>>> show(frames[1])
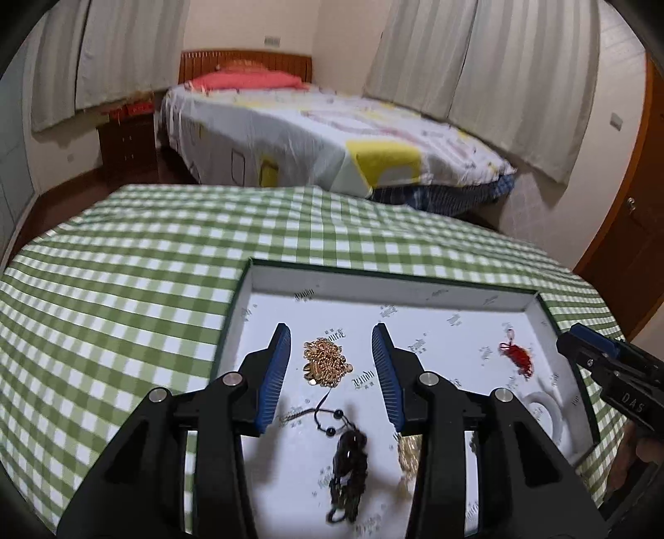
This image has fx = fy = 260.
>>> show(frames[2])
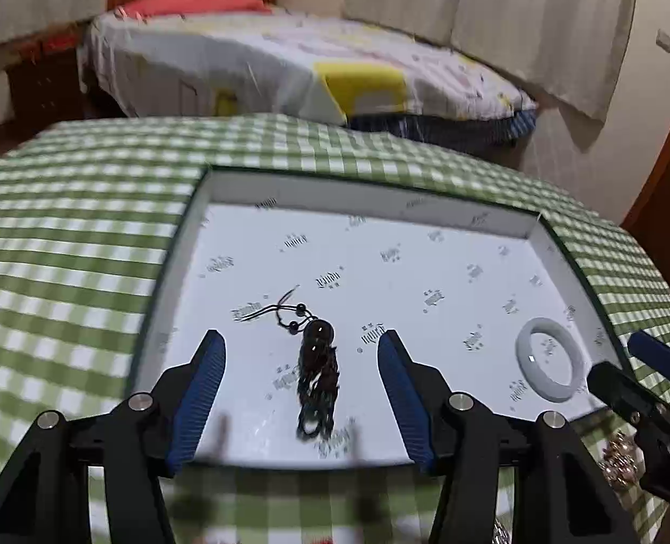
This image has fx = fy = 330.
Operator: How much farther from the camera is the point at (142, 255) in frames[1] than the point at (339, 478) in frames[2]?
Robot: 8.6 cm
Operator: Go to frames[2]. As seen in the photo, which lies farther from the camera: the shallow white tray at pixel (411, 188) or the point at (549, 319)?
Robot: The shallow white tray at pixel (411, 188)
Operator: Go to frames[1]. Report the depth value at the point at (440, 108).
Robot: 137.2 cm
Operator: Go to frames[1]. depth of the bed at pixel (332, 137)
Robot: 42.1 cm
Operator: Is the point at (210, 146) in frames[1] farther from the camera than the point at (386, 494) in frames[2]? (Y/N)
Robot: Y
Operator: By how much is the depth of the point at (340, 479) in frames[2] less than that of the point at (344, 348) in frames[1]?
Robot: 5.4 cm
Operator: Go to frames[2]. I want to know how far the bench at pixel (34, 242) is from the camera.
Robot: 18.4 cm
